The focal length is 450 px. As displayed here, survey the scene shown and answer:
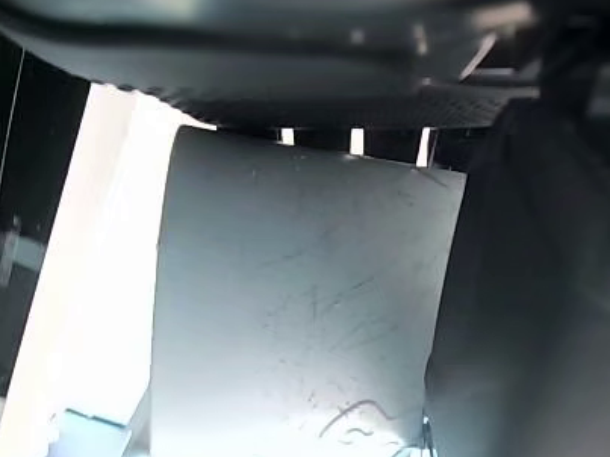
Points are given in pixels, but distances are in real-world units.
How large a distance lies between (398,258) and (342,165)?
0.83 inches

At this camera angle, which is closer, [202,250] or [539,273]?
[539,273]

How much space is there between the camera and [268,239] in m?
0.085

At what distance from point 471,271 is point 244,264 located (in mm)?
41

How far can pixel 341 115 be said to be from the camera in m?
0.075

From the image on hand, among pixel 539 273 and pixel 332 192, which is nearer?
pixel 539 273

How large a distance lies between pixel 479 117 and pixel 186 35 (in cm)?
4.8

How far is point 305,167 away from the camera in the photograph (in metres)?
0.089

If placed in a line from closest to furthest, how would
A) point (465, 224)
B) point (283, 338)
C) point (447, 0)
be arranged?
point (447, 0) < point (465, 224) < point (283, 338)

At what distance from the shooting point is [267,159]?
90mm

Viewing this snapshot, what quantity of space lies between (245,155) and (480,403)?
0.200ft

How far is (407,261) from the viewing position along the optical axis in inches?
3.26

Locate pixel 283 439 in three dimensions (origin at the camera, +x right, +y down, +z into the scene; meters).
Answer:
(-0.004, 0.040, 0.085)

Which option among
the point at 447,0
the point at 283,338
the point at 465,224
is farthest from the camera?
the point at 283,338

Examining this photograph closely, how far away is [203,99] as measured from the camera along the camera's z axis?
0.226ft

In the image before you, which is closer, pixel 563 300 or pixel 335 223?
pixel 563 300

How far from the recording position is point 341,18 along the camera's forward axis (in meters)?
0.045

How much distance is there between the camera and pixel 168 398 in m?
0.087

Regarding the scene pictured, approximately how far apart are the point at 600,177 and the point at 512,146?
1.2cm

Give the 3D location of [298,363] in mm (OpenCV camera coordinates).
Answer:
(-1, 25, 82)

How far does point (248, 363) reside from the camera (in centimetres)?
8.3

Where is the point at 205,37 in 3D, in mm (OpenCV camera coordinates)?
(-10, -20, 50)

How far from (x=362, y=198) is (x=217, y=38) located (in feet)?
0.144
